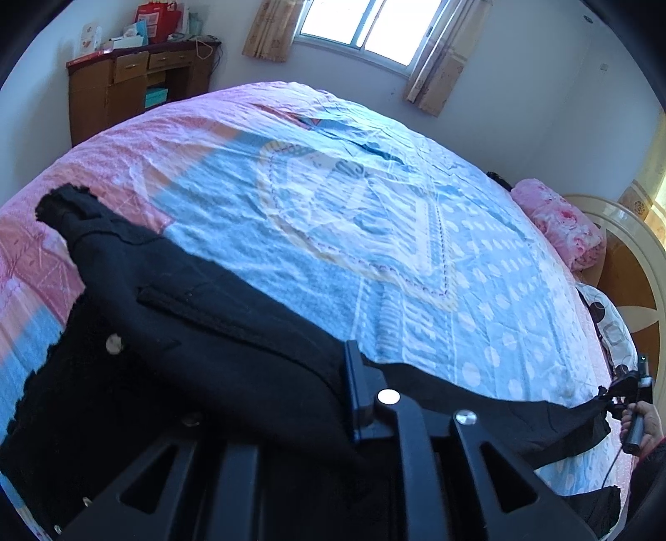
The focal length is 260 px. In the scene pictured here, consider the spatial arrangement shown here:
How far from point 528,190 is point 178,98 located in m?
2.510

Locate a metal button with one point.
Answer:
(114, 344)

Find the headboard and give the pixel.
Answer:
[637,266]

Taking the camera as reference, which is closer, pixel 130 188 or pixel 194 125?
pixel 130 188

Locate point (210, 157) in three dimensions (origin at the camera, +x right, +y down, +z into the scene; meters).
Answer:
(-0.166, -0.183, 0.307)

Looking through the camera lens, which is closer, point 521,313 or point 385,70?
point 521,313

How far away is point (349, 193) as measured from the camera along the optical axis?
374 millimetres

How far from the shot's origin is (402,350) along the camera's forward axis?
228 mm

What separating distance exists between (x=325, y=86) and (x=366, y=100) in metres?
0.350

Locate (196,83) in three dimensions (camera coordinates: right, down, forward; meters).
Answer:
(-1.066, -1.659, 1.400)

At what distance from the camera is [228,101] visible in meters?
0.469

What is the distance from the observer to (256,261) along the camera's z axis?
0.242m

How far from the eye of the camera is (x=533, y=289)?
422mm

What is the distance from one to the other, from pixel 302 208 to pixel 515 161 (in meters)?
2.368

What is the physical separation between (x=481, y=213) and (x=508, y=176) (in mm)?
1870

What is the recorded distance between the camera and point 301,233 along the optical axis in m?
0.287

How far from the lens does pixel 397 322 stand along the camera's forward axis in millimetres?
245

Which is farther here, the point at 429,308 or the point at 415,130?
the point at 415,130

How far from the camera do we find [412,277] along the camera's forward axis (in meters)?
0.301
